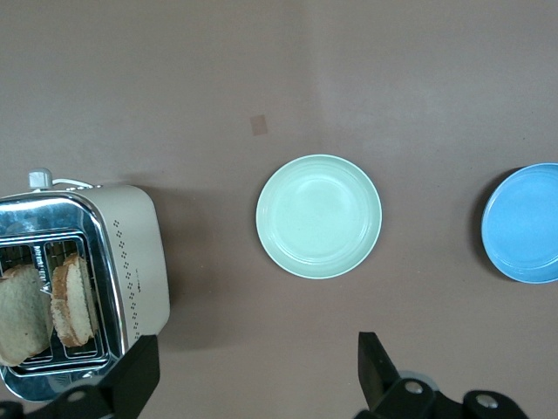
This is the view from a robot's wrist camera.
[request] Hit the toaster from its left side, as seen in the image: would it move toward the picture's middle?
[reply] yes
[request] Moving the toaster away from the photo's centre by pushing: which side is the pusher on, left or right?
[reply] right
